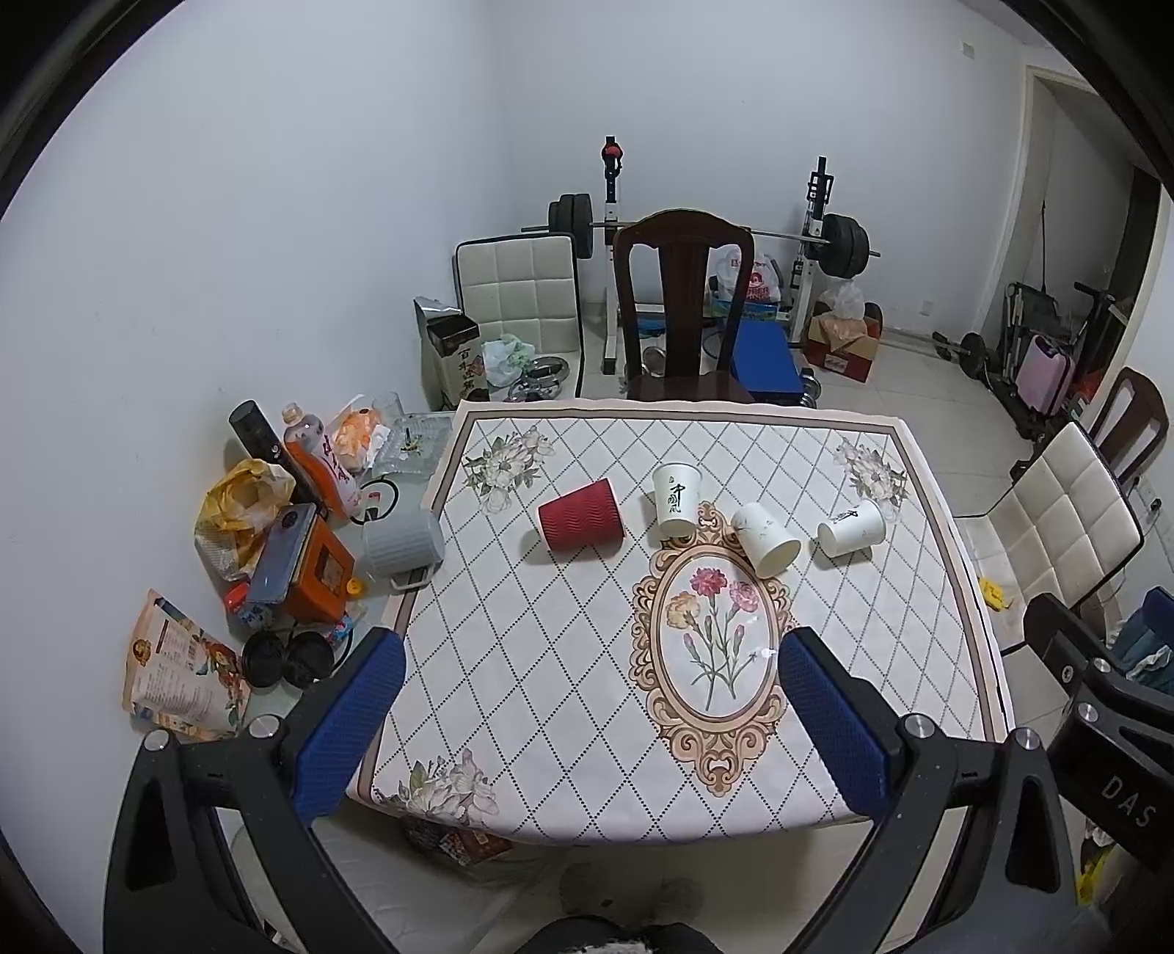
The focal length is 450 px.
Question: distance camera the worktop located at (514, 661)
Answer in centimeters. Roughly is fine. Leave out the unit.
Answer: 53

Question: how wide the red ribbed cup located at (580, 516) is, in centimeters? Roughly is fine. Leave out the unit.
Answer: 7

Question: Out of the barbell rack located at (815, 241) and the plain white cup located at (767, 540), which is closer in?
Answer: plain white cup

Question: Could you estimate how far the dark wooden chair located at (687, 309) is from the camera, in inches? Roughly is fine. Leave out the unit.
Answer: 49

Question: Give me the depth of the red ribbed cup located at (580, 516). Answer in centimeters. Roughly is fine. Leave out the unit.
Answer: 58

